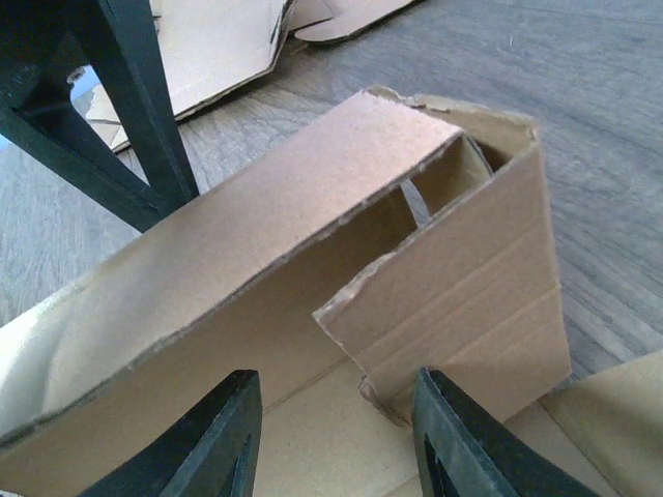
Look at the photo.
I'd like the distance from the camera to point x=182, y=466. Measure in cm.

5.7 cm

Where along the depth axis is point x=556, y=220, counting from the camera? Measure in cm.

16.8 cm

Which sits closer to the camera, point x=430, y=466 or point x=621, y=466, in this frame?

Point x=430, y=466

